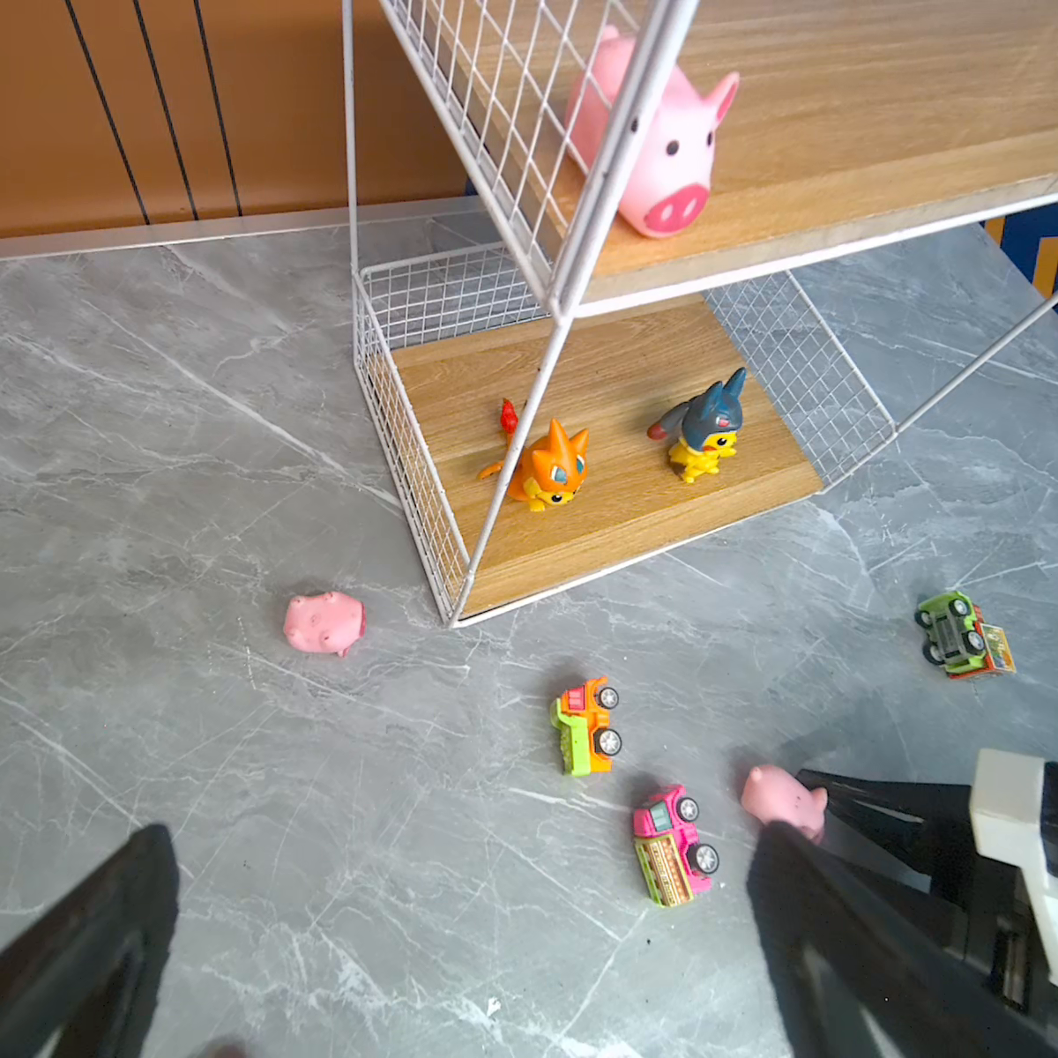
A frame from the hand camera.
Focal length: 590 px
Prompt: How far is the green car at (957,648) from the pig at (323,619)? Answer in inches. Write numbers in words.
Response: sixteen inches

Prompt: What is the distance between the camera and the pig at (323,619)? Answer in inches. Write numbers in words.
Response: thirteen inches

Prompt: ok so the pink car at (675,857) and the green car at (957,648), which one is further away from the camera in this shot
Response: the green car

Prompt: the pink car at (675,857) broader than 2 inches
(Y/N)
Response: N

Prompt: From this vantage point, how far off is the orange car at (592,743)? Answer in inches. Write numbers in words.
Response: thirteen inches

